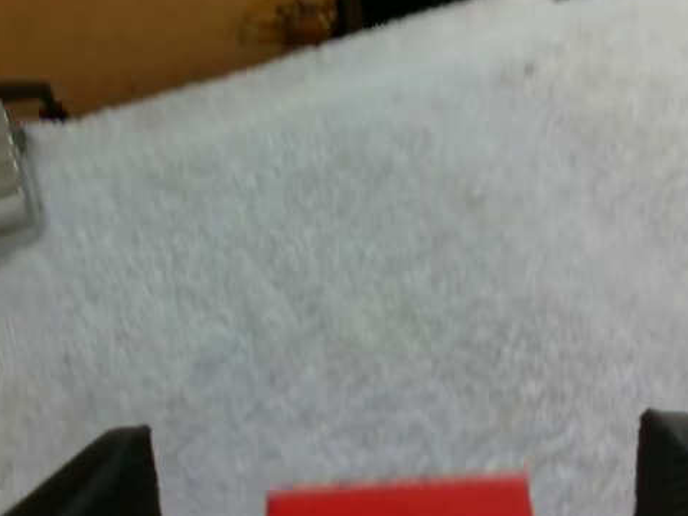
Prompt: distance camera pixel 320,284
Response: Roughly 26.7 centimeters.

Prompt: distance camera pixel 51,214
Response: Roughly 31.1 centimeters.

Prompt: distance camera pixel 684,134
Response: Roughly 30.3 centimeters.

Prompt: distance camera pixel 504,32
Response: Roughly 37.1 centimeters.

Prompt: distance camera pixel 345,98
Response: Roughly 34.7 centimeters.

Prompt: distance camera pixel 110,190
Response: Roughly 31.8 centimeters.

